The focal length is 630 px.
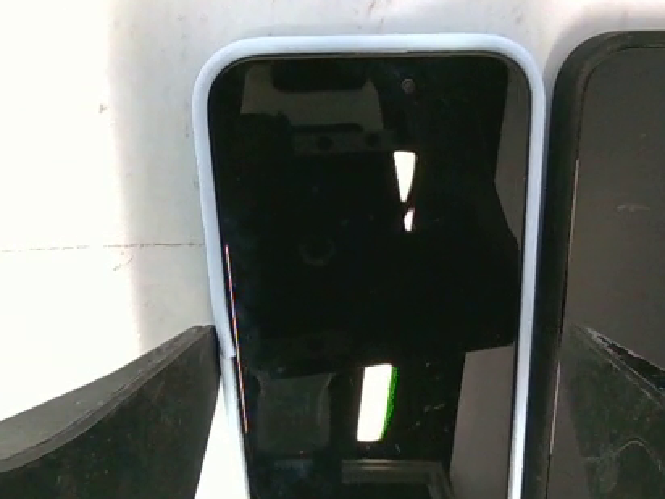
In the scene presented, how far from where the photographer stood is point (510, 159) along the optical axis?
14.1 centimetres

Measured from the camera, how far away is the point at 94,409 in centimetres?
9.7

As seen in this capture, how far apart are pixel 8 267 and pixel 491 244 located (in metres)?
0.113

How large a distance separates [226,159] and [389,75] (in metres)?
0.039

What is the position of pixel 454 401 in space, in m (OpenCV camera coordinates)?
(0.031, 0.039, 0.159)

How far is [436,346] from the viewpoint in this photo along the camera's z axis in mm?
154

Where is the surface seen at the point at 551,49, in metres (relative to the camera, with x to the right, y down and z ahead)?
(0.051, -0.046, 0.143)

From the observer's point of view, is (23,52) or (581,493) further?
(581,493)

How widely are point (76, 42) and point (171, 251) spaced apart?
49 millimetres

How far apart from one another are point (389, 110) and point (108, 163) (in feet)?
0.212

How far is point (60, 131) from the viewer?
0.146 m

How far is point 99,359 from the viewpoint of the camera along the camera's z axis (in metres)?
0.162

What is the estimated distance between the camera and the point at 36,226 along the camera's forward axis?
0.152 metres

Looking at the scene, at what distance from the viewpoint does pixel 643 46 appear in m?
0.134

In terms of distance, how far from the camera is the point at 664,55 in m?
0.134

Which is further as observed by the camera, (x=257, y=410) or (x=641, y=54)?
(x=257, y=410)

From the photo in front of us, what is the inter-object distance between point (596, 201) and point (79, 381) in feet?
0.441

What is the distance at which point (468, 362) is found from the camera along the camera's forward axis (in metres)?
0.155

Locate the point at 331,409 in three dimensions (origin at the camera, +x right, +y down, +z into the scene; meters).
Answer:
(0.000, 0.040, 0.158)

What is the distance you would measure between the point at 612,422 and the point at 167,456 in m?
0.083
